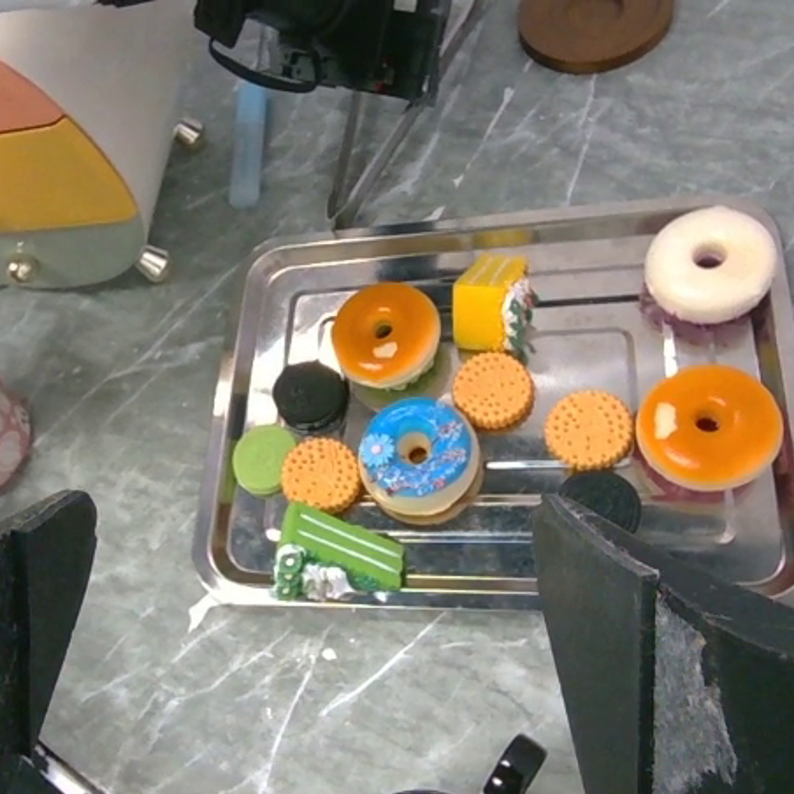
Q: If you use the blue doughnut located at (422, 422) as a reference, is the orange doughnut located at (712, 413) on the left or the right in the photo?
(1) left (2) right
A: 2
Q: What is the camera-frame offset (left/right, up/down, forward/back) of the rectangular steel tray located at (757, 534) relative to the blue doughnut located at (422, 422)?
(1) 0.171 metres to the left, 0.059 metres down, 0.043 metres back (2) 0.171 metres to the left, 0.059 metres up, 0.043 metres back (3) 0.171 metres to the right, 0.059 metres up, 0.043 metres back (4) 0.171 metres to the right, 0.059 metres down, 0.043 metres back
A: 4
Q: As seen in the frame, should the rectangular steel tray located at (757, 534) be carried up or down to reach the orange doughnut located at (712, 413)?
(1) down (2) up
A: 2
